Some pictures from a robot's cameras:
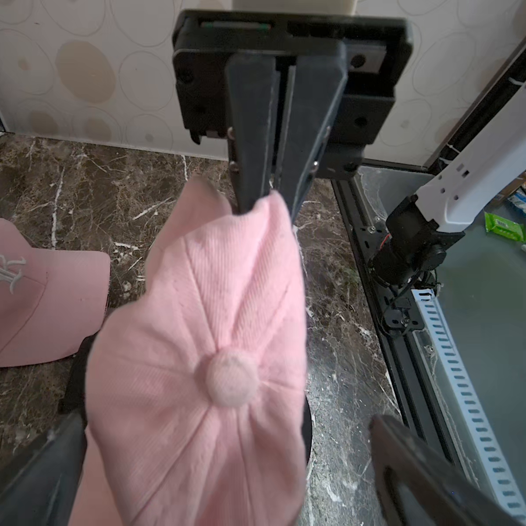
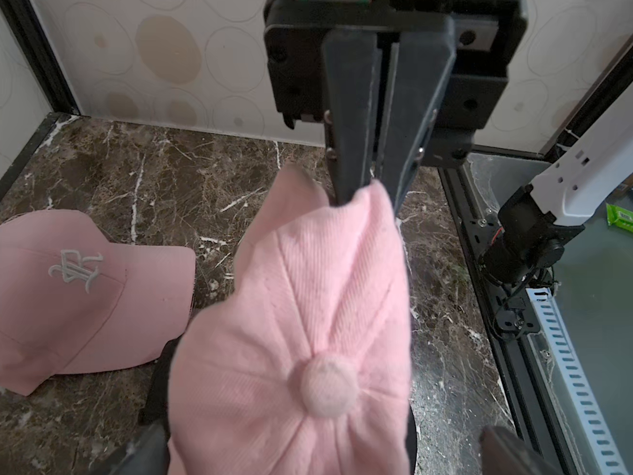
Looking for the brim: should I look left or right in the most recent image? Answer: Left
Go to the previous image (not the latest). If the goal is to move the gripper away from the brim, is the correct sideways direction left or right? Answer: Right
